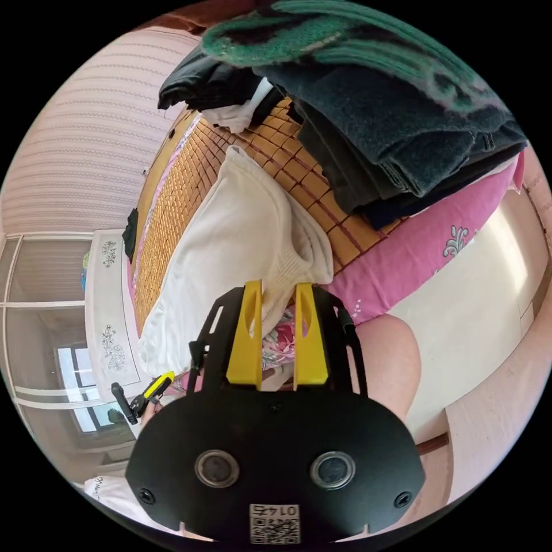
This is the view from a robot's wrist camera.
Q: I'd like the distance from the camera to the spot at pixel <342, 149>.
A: 4.3 in
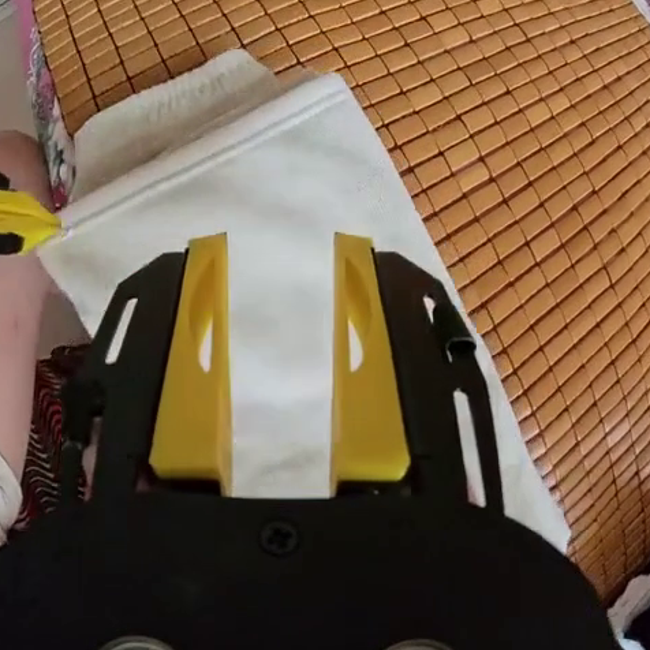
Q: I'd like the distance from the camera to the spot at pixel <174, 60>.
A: 11.4 in
